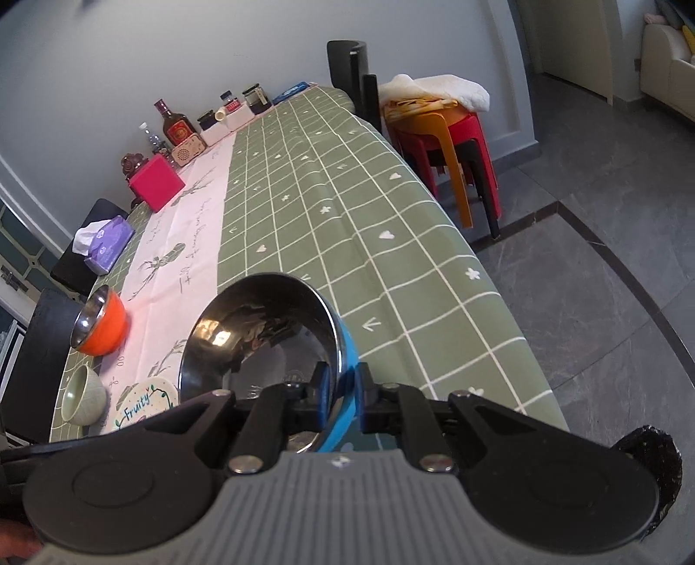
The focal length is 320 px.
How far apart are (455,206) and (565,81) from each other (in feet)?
5.75

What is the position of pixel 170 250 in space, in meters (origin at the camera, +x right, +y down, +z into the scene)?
(-0.335, -0.083, 0.568)

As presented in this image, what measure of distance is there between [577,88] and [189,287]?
2660 millimetres

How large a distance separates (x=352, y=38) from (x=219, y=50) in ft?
1.51

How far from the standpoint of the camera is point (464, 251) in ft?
0.93

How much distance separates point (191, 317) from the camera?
39.7 centimetres

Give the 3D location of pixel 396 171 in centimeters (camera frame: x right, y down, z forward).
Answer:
(7.0, -15.6, 39.7)

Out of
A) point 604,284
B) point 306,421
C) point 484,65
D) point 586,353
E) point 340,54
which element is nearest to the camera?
point 306,421

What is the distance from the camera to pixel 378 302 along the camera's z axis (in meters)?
0.29

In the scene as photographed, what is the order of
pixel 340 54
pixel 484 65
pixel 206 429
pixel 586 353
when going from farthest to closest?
pixel 484 65, pixel 586 353, pixel 340 54, pixel 206 429

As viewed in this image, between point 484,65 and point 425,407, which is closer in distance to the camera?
point 425,407

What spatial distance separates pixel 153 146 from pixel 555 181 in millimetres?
1668

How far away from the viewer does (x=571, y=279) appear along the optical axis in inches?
36.44

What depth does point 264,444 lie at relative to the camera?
0.06 meters

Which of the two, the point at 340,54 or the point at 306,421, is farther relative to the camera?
the point at 340,54

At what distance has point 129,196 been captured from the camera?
1.07 metres

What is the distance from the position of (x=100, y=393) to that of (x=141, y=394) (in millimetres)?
133

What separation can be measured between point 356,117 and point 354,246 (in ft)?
1.18

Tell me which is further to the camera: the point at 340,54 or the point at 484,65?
the point at 484,65

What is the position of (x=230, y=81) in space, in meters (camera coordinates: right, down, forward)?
(-0.384, -0.724, 0.897)

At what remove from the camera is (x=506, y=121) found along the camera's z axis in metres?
1.20

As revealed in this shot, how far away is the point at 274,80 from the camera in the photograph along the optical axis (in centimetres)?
93.7

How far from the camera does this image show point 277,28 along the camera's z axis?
0.80 metres
